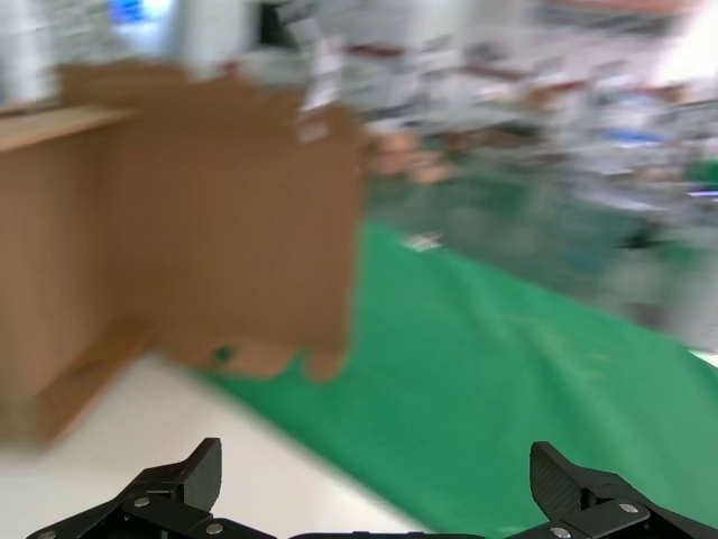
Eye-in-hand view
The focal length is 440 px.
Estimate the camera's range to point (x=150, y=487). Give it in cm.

11.2 cm

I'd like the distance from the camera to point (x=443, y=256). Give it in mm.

771 mm

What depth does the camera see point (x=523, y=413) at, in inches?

18.8 in

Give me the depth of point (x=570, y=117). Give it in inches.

120.5 in

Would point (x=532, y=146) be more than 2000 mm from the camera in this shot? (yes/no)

Yes

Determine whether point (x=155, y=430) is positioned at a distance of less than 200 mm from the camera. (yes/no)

No

